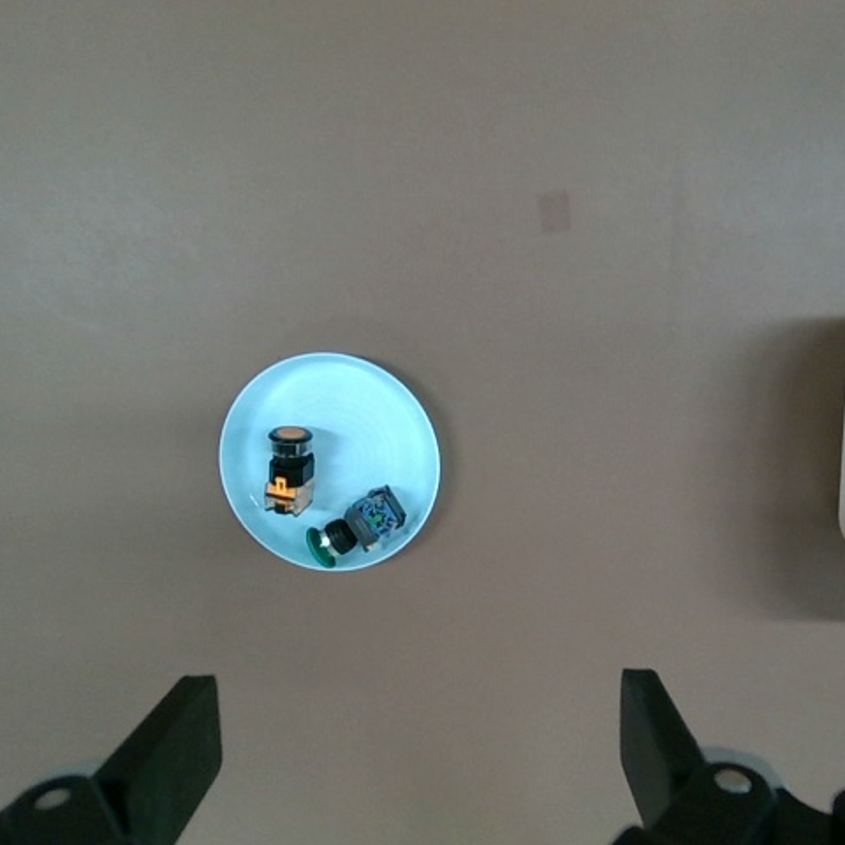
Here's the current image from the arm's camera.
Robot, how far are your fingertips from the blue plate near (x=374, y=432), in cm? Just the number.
42
